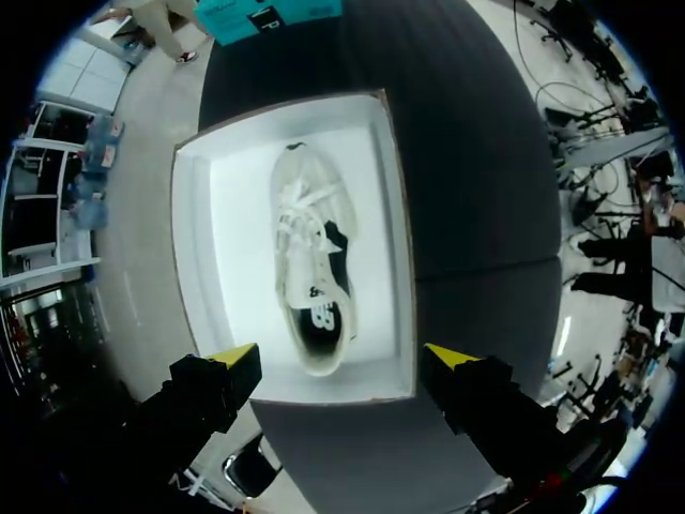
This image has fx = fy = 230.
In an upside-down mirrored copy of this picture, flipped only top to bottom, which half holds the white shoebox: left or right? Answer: left
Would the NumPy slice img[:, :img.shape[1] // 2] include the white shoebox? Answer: yes
